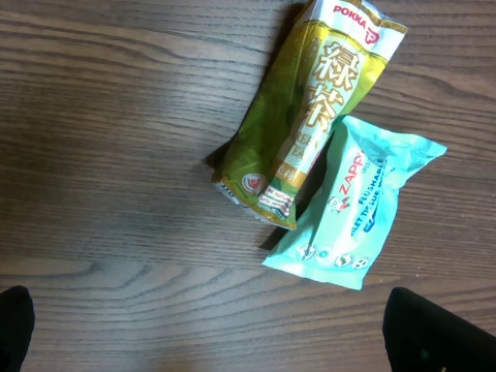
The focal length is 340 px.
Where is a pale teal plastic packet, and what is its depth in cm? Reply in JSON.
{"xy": [327, 252], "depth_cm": 23.2}
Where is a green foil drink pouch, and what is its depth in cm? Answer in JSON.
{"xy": [342, 41], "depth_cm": 17.2}
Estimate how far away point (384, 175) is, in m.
0.219
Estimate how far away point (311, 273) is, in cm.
24.5
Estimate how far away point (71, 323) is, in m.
0.262
